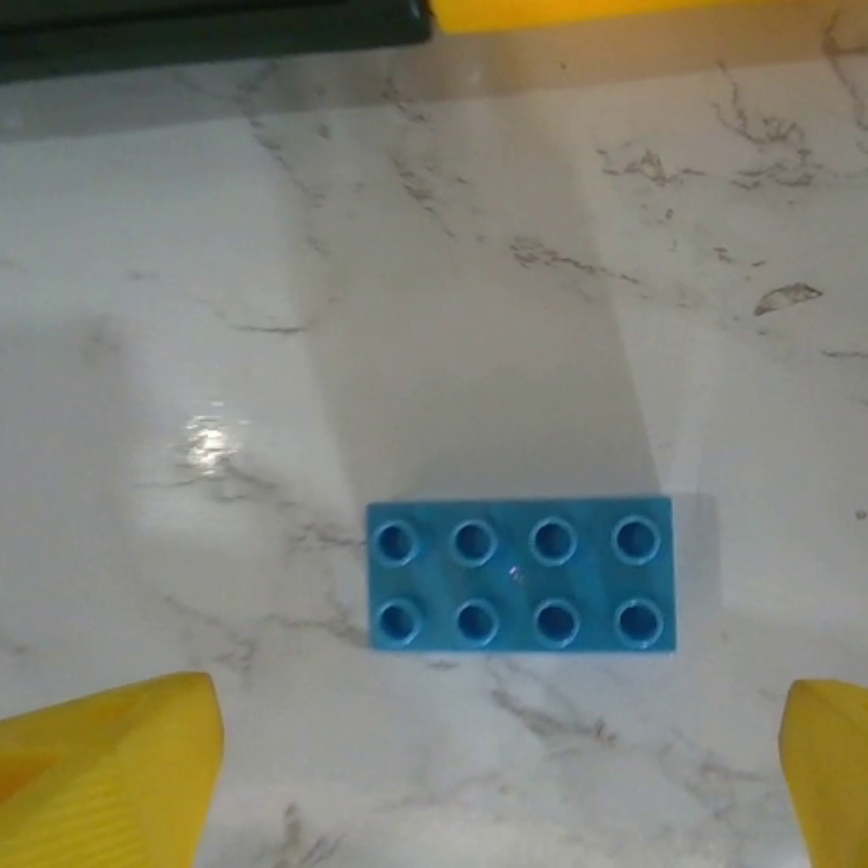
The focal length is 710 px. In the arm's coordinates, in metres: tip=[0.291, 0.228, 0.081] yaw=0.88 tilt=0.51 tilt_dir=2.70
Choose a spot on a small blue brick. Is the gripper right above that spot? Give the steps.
Small blue brick: pixel (494, 577)
Where the gripper would land: (536, 637)
Error right in the picture ≈ -0.008 m
Error up in the picture ≈ 0.011 m
Picture right, in the arm's axes = (cos(yaw), sin(yaw)) = (cos(0.88), sin(0.88)) = (0.637, 0.771)
Picture up, in the arm's axes = (-sin(yaw), cos(yaw)) = (-0.771, 0.637)
Move = error right × picture right + error up × picture up = -0.008 × (0.637, 0.771) + 0.011 × (-0.771, 0.637) = (-0.014, 0.001) m
New position = tip + move = (0.291, 0.228) + (-0.014, 0.001) = (0.277, 0.229) m
Length of the move = √((-0.014)² + 0.001²) = 0.014 m
Lined up (within 0.02 m)? 0.014 < 0.02, so yes
